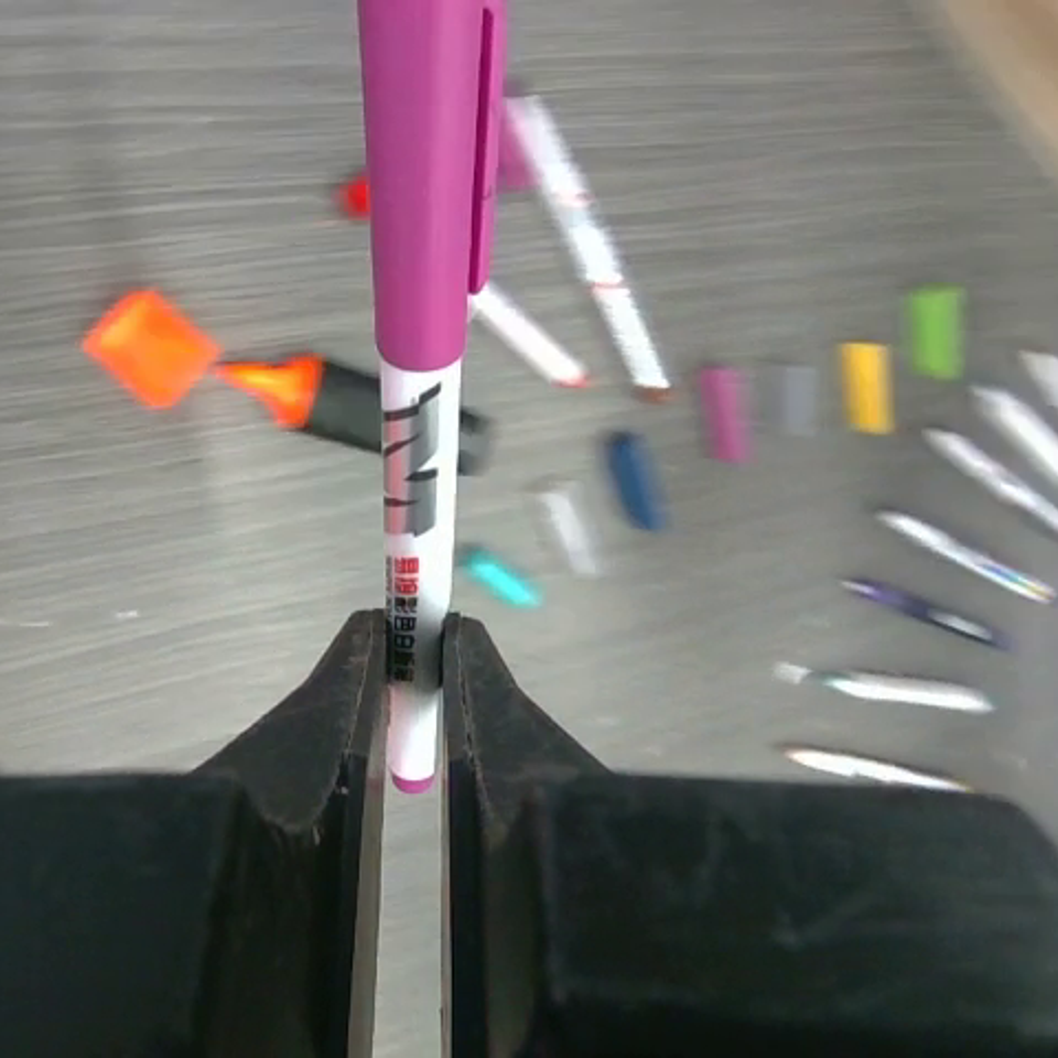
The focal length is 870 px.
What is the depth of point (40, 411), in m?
0.282
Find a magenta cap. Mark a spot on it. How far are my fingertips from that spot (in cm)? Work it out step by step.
Where the fingertips would meet: at (406, 630), depth ≈ 14.9 cm
Magenta cap: at (430, 54), depth ≈ 7.8 cm
Forward = object depth - fingertip depth = 7.8 - 14.9 = -7.1 cm
Right of the fingertips ≈ 0.3 cm
Down from the fingertips ≈ -6.1 cm
Distance = √(forward² + right² + down²) = √((-7.1)² + 0.3² + (-6.1)²) = 9.4 cm
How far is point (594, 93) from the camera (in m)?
0.328
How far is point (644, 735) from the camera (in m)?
0.393
